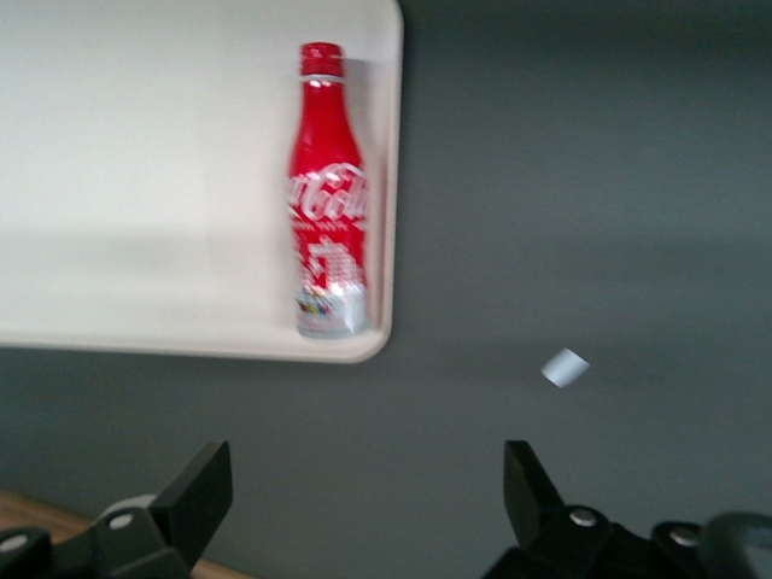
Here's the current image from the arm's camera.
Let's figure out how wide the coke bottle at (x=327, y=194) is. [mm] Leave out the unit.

53

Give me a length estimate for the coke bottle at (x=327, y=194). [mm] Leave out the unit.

197

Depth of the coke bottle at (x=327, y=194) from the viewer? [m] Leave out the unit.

0.301

